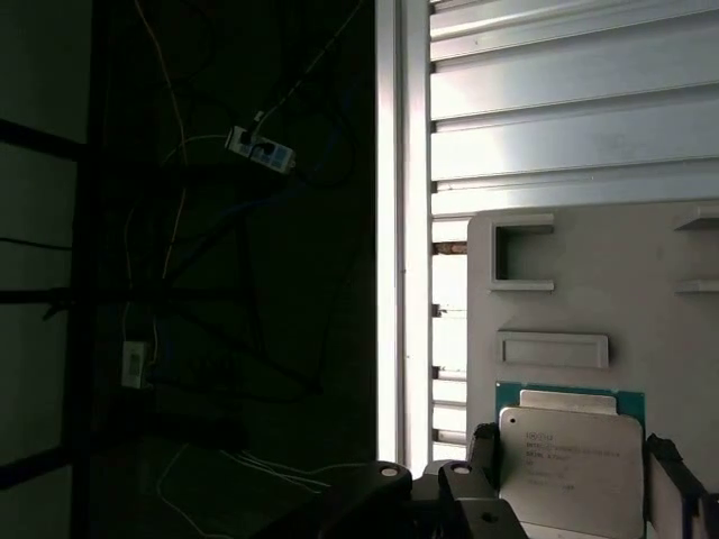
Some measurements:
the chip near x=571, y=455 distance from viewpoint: 13.6 cm
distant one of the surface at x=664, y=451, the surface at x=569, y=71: The surface at x=569, y=71
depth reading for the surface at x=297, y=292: 114.0 cm
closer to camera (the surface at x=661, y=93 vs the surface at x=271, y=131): The surface at x=661, y=93
